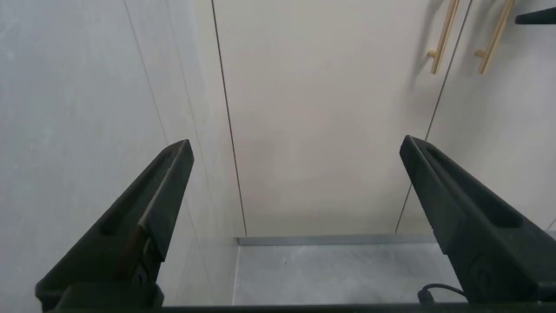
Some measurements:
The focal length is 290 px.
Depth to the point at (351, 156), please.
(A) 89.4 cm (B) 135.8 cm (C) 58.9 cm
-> C
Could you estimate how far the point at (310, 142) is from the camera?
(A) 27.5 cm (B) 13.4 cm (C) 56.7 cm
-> C
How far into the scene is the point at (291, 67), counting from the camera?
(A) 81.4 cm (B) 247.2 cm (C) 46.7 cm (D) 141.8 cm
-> C
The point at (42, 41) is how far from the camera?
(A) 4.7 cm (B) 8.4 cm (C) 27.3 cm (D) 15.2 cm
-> D
